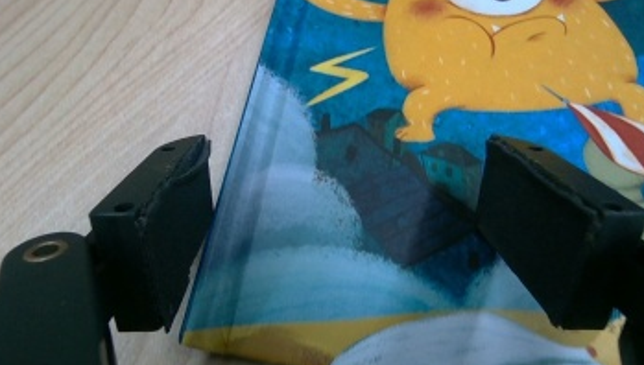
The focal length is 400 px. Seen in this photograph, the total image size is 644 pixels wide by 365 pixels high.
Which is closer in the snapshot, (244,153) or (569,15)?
(244,153)

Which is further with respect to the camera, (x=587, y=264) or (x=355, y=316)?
(x=355, y=316)

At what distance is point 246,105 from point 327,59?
2.7 centimetres

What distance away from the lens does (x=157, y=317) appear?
0.228 feet

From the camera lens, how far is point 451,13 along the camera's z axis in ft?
0.410

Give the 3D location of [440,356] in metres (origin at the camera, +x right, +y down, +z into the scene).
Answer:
(0.025, 0.037, 0.086)

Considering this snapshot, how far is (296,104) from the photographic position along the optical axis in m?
0.107

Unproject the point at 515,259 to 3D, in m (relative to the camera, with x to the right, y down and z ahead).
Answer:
(0.040, 0.016, 0.083)

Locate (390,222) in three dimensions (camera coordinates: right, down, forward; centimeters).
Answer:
(1.6, 0.9, 9.7)

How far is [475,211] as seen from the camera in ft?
0.323

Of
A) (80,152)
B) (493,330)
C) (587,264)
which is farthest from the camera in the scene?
(80,152)

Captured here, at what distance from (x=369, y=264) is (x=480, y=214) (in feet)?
0.095

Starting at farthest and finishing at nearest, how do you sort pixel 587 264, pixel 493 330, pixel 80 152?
pixel 80 152, pixel 493 330, pixel 587 264

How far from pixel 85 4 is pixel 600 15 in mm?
168

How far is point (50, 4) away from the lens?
12.9 centimetres

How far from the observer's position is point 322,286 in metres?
0.091

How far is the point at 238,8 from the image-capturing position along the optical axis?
13.4 centimetres

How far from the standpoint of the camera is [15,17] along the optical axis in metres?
0.126

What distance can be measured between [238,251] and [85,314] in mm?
43

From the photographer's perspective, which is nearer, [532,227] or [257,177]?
[532,227]

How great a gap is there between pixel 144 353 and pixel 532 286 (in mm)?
87

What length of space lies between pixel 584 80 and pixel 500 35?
1.06 inches

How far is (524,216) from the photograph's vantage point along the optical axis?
0.263 feet
